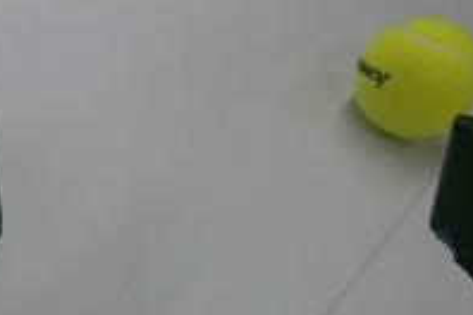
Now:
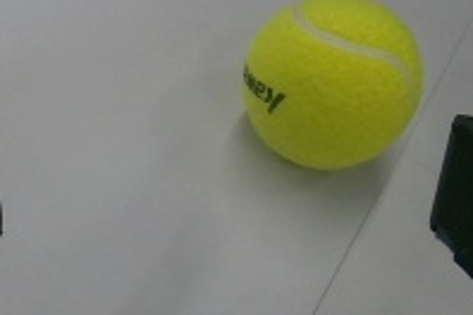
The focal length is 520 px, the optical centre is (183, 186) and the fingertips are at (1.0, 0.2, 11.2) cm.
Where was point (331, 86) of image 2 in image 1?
[424, 70]
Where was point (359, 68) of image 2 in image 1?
[444, 59]
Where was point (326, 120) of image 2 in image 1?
[418, 92]
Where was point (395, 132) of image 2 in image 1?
[463, 110]
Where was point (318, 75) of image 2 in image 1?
[416, 62]
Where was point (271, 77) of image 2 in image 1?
[381, 63]
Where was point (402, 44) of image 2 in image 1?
out of view
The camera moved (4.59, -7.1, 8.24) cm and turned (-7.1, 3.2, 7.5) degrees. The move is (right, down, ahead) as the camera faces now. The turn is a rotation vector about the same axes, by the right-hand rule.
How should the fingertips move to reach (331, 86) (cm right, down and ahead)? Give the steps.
Same point in image 1: (424, 70)
Lens distortion: small
Without the rotation = (424, 70) rotated by (7.1, -3.2, -7.5) degrees = (377, -26)
Parallax in y = -26 - 86 = -112 px
Pixels from centre = -26 - 186 = -212 px
Depth = (focal length * move down - pixels from centre * move ahead) / parallax = (520 * (-7.1) - (-212) * 8.24) / (-112) = (-3692 - (-1746.88)) / (-112) = -1945.12 / (-112) = 17.4 cm
Right of the camera = (x - centre x) * depth / focal length = (331 - 183) * 17.4 / 520 = 5.0 cm
Down from the camera = (y - centre y) * depth / focal length = (86 - 186) * 17.4 / 520 = -3.3 cm
Offset = (right, down, depth) - fingertips = (5.0, -3.3, 17.4) - (1.0, 0.2, 11.2) = (4.0, -3.5, 6.2) cm
Between the fingers? no
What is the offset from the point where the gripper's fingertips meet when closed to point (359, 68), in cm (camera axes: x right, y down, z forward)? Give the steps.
Same point in image 1: (444, 59)
Lens distortion: small
Without the rotation = (444, 59) rotated by (7.1, -3.2, -7.5) degrees = (396, -40)
Parallax in y = -40 - 68 = -108 px
Pixels from centre = -40 - 186 = -226 px
Depth = (focal length * move down - pixels from centre * move ahead) / parallax = (520 * (-7.1) - (-226) * 8.24) / (-108) = (-3692 - (-1862.24)) / (-108) = -1829.76 / (-108) = 16.9 cm
Right of the camera = (x - centre x) * depth / focal length = (359 - 183) * 16.9 / 520 = 5.7 cm
Down from the camera = (y - centre y) * depth / focal length = (68 - 186) * 16.9 / 520 = -3.8 cm
Offset = (right, down, depth) - fingertips = (5.7, -3.8, 16.9) - (1.0, 0.2, 11.2) = (4.7, -4.0, 5.7) cm
Between the fingers? no
